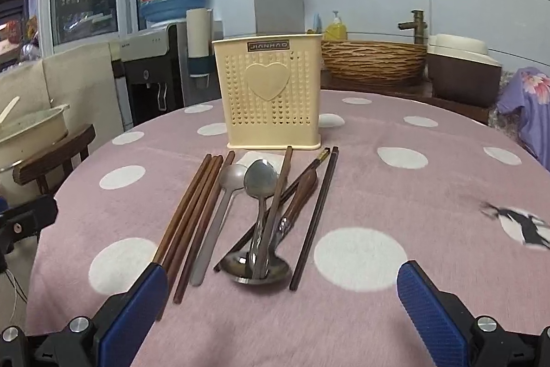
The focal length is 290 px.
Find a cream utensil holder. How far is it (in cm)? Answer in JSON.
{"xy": [269, 76], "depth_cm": 34.3}
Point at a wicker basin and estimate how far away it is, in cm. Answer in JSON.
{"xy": [349, 60], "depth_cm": 80.7}
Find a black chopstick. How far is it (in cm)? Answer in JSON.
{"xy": [333, 156], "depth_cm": 34.8}
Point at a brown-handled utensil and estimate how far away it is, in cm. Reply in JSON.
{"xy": [261, 263], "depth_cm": 18.2}
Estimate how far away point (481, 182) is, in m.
0.283
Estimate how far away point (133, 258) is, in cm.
20.6
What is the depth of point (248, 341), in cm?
14.5
